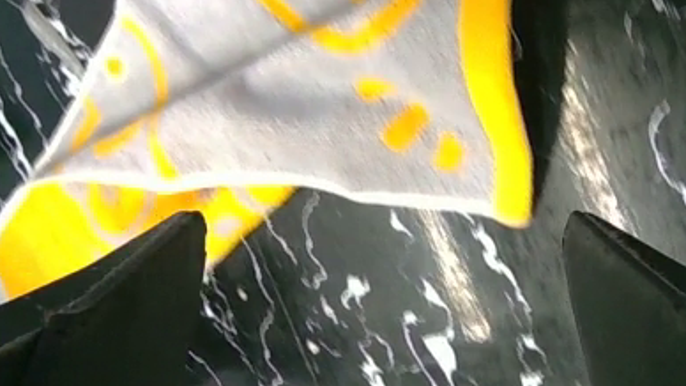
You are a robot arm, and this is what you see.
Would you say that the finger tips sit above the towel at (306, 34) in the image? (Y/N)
N.
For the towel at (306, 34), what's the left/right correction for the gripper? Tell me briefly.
3 cm left.
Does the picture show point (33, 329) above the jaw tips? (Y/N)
N.
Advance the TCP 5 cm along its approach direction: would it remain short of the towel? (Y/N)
Y
